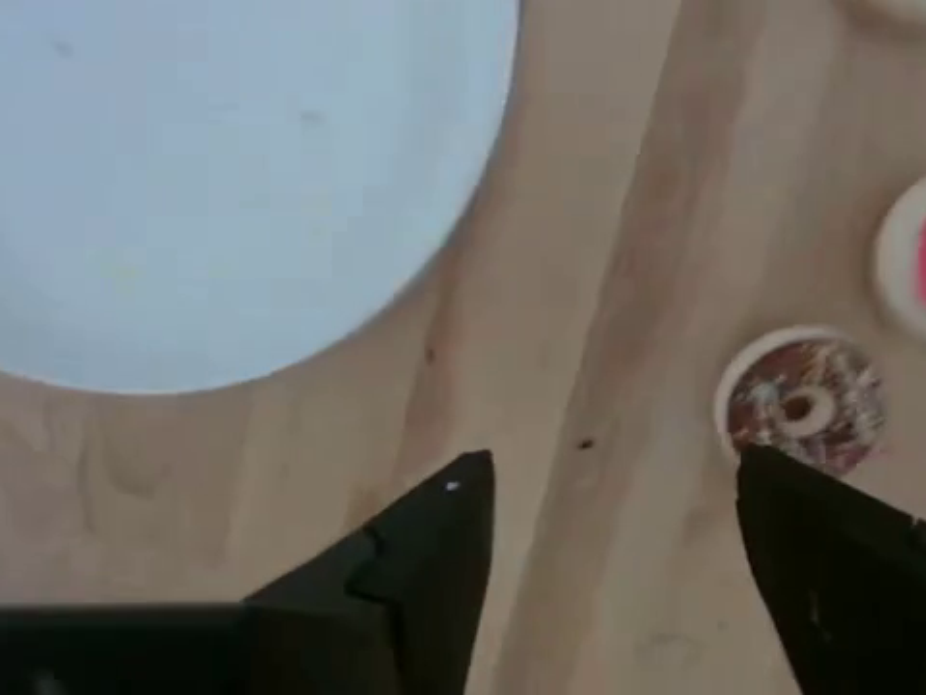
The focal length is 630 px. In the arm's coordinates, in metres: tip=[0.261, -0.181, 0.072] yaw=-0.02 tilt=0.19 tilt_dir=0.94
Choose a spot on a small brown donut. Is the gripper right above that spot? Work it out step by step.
Small brown donut: pixel (801, 402)
Going straight down, the gripper lands at: (556, 360)
Gap right in the picture ≈ 0.080 m
Gap up in the picture ≈ -0.015 m
Picture right, in the arm's axes = (cos(yaw), sin(yaw)) = (cos(-0.02), sin(-0.02)) = (1.000, -0.020)
Picture up, in the arm's axes = (-sin(yaw), cos(yaw)) = (0.020, 1.000)
Move = gap right × picture right + gap up × picture up = 0.080 × (1.000, -0.020) + (-0.015) × (0.020, 1.000) = (0.080, -0.017) m
Target = tip + move = (0.261, -0.181) + (0.080, -0.017) = (0.341, -0.198) m
Distance to move = √(0.080² + (-0.017)²) = 0.082 m
Lined up (within 0.02 m)? 0.082 ≥ 0.02, so no
